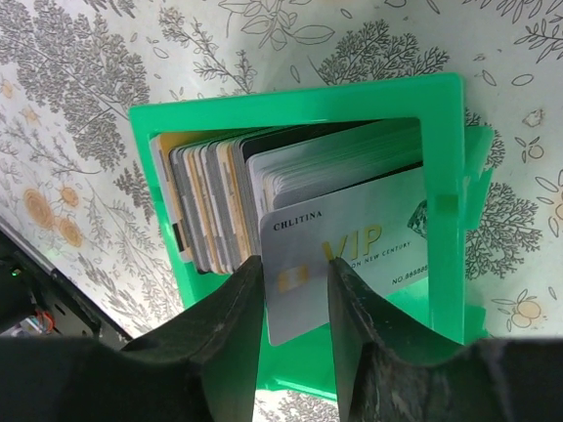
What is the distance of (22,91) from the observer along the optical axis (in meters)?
0.324

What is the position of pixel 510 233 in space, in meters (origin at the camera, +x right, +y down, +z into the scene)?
(0.103, 0.010, 0.184)

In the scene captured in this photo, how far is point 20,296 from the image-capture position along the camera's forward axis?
417 mm

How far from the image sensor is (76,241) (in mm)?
373

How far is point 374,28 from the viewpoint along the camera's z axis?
0.179m

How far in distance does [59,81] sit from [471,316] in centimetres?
30.1

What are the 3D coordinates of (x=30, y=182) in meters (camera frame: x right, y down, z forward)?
(-0.216, -0.025, 0.371)

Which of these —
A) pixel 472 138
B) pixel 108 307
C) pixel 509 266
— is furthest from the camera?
pixel 108 307

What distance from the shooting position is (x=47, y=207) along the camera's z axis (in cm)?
37.4

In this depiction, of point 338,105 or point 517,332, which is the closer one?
point 338,105

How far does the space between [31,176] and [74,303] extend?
128 millimetres

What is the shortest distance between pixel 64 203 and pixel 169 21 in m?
0.199

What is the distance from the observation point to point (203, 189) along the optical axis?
0.524ft

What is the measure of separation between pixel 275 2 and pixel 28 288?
0.377m

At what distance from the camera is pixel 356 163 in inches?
5.75

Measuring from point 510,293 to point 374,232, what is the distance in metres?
0.096

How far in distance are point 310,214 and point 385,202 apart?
2.9 cm

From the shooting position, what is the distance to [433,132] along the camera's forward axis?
111 mm

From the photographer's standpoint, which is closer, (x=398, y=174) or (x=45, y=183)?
(x=398, y=174)

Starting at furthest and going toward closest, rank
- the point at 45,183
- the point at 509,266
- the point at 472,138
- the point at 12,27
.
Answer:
the point at 45,183, the point at 12,27, the point at 509,266, the point at 472,138

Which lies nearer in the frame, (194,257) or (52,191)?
(194,257)

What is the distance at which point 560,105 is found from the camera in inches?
6.13

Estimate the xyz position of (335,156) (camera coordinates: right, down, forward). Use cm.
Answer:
(1.9, -1.9, 14.5)
